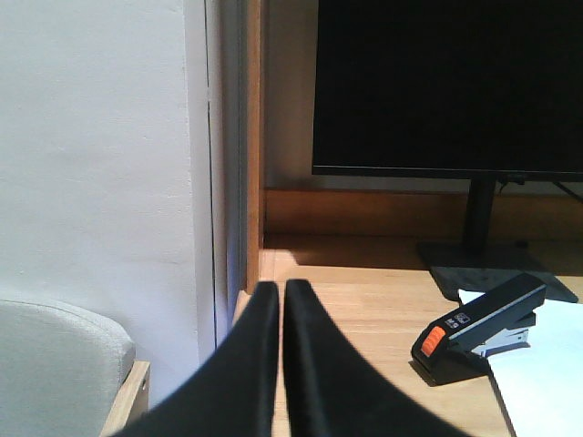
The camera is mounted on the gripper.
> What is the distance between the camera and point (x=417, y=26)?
54.2cm
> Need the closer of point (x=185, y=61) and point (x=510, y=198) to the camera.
point (x=185, y=61)
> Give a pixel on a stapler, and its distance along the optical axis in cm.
(x=480, y=326), 44.8cm
